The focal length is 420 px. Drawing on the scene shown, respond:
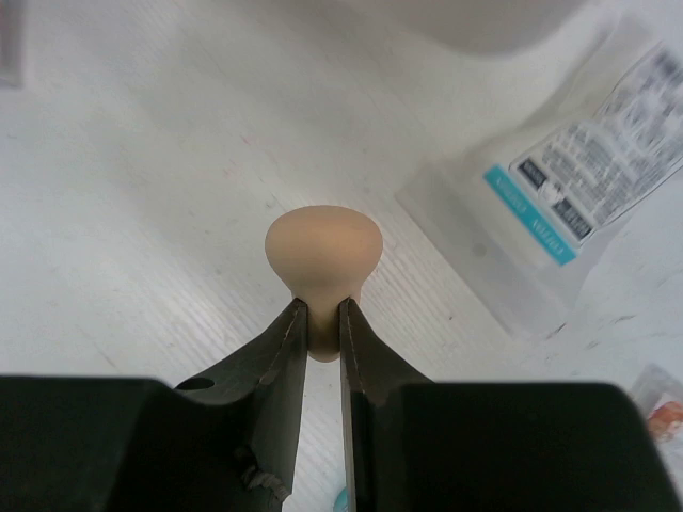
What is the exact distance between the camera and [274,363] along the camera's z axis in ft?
0.286

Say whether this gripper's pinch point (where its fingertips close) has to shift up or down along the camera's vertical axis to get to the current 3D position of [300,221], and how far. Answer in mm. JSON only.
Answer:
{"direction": "up", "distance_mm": 30}

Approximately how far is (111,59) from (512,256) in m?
0.254

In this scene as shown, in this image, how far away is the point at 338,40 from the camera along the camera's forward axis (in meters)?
0.246

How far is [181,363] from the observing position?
24.2 centimetres

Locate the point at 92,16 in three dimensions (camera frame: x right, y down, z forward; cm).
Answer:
(-14.4, -14.2, 23.9)

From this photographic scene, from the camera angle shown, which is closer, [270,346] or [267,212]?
[270,346]

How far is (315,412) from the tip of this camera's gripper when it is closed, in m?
0.121

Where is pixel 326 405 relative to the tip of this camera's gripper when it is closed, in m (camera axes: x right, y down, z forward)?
(-0.003, 0.068, 0.097)

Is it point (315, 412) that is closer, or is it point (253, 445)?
point (253, 445)

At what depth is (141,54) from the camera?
0.240 m

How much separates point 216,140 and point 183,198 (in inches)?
1.54

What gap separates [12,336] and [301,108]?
21.3 centimetres

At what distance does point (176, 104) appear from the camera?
241 millimetres

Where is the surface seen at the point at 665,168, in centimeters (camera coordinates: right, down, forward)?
(15.7, -4.6, 20.0)

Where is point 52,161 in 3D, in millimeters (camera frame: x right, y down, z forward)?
(-167, -58, 238)

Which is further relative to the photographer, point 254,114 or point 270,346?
point 254,114

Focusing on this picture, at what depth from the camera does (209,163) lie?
9.55 inches

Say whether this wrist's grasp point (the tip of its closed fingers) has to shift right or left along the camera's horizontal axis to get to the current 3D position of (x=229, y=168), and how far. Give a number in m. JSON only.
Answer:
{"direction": "left", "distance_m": 0.059}

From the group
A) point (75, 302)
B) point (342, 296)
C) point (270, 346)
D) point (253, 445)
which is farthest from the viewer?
point (75, 302)

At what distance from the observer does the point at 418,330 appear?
0.249m

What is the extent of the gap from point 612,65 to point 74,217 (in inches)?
12.22

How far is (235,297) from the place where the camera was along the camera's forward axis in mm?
244

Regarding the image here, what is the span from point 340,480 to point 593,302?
0.187 metres

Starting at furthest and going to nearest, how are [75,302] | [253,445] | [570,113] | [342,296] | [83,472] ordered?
[75,302], [570,113], [342,296], [253,445], [83,472]

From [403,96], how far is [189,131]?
128 millimetres

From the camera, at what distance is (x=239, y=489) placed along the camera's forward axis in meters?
0.060
